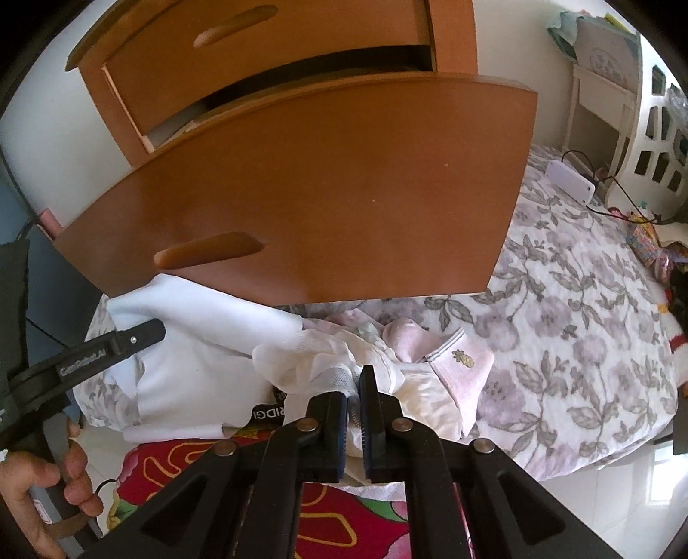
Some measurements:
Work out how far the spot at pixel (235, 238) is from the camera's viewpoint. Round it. 6 inches.
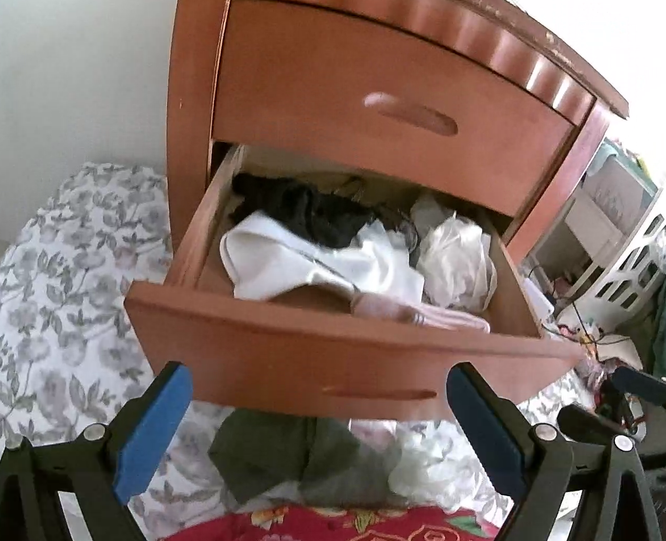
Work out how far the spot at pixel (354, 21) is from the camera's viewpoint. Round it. 8 inches.
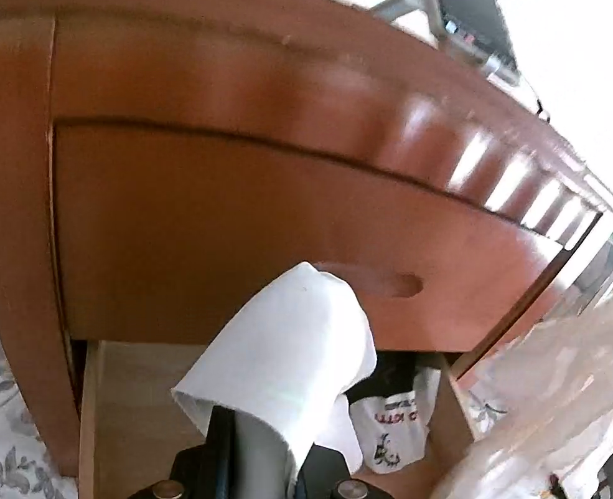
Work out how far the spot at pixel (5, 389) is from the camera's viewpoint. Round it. 15 inches.
